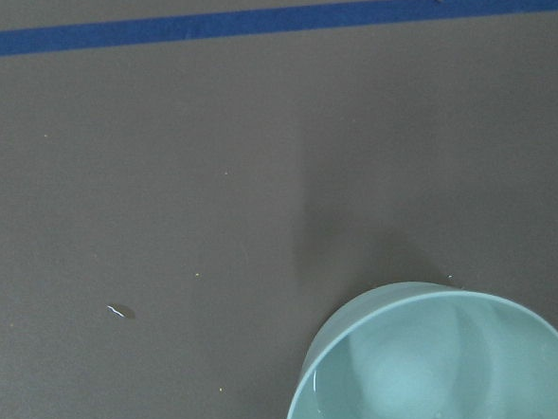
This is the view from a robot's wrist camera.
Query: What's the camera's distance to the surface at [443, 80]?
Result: 19.1cm.
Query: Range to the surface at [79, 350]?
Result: 20.3cm.
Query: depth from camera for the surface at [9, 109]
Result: 18.6cm.
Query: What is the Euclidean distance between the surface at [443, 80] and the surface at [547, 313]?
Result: 12.2cm.
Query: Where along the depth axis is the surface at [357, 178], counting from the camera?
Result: 19.6cm.
